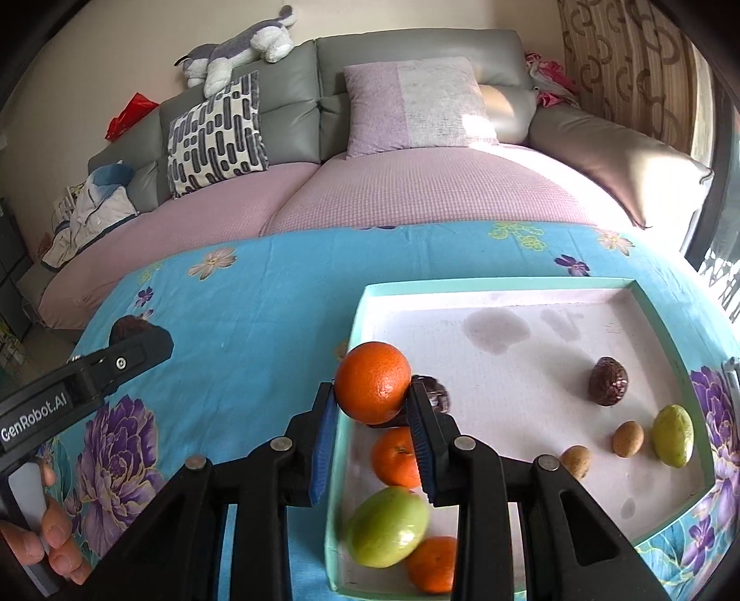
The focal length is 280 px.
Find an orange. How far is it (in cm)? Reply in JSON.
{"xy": [373, 376], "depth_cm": 10.8}
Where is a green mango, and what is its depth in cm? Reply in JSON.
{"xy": [389, 524], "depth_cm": 11.3}
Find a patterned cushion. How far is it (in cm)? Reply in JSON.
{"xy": [214, 143], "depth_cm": 67.2}
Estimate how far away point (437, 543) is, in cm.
11.1
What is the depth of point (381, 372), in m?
0.109
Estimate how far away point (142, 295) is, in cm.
36.0
